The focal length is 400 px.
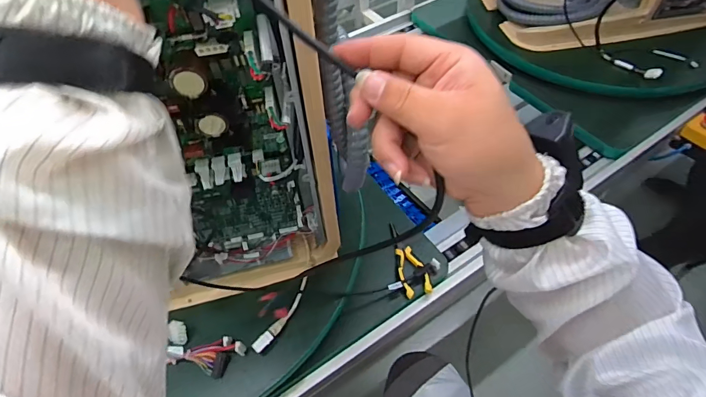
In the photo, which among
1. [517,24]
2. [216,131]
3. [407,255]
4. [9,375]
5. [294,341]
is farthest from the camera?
[517,24]

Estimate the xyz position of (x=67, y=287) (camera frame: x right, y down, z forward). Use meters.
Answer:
(-0.117, 0.037, 0.164)

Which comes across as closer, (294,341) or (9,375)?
(9,375)

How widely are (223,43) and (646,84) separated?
3.255ft

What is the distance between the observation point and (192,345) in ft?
1.978

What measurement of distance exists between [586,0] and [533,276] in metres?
1.036

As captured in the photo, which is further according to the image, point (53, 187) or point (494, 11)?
point (494, 11)

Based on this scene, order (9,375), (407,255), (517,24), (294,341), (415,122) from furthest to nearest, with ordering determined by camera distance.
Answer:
(517,24) → (407,255) → (294,341) → (415,122) → (9,375)

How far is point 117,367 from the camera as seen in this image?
0.555 feet

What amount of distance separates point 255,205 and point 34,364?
1.443 feet

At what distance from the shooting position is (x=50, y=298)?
0.160 meters

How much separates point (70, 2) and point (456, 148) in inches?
7.82

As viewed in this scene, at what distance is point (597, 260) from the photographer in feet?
0.890

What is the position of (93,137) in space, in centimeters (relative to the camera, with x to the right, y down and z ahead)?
(-10.3, -2.4, 15.9)

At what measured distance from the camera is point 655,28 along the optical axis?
39.32 inches

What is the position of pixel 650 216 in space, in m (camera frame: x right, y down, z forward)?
(0.965, 0.059, 1.300)

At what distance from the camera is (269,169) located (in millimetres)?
519

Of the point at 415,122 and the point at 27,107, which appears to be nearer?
the point at 27,107

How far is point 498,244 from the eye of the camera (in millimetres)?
303

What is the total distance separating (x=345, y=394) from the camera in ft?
3.593

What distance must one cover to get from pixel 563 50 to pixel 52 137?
112.1 cm

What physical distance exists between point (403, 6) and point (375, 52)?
3.559ft

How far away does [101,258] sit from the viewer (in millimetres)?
172
